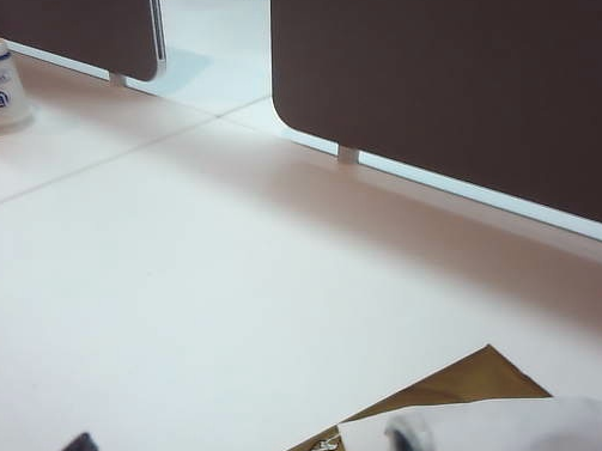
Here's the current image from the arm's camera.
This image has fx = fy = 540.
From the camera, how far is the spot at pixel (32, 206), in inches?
20 in.
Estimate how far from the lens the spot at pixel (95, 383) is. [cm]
32 cm.
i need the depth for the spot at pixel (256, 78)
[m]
0.83 m.
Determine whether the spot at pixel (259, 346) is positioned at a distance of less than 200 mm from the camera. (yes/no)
No.
